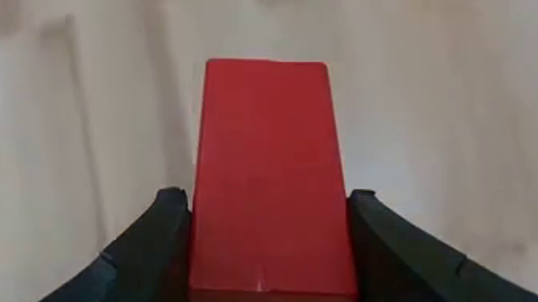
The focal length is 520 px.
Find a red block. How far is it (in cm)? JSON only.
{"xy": [272, 275], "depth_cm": 8.9}
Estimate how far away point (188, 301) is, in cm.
8.9
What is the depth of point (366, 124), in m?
0.217
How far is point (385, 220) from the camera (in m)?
0.089
